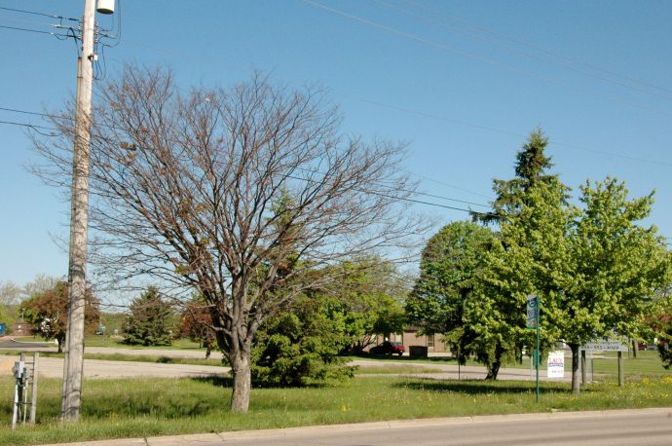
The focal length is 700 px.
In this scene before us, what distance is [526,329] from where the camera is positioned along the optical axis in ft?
81.5

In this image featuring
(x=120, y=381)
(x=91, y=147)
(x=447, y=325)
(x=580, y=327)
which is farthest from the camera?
(x=447, y=325)

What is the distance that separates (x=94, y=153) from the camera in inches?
637

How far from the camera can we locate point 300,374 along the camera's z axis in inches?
1244

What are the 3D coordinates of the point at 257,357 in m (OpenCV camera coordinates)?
(-3.47, 5.97, 31.22)

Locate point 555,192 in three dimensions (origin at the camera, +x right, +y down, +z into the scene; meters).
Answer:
(8.25, -1.15, 26.37)

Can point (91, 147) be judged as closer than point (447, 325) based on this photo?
Yes

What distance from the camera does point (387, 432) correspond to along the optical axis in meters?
15.1

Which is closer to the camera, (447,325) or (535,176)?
(535,176)

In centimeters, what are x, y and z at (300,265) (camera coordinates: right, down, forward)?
(-93, 111, 1844)

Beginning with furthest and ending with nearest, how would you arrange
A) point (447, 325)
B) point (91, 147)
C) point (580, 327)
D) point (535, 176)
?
1. point (447, 325)
2. point (535, 176)
3. point (580, 327)
4. point (91, 147)

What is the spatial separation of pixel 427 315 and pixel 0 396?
51.6 metres

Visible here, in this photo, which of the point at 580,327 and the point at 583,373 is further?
the point at 583,373

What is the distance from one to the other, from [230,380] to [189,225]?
17861 millimetres

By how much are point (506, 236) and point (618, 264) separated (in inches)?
255

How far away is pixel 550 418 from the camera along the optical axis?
60.4 ft

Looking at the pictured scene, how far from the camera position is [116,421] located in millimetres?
16225

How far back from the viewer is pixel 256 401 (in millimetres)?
22361

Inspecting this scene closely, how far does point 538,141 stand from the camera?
38.8 m

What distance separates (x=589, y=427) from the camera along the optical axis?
16229 mm

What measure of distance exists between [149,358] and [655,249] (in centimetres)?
3767

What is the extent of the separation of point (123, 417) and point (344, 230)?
24.1 ft

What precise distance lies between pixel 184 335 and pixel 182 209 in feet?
173
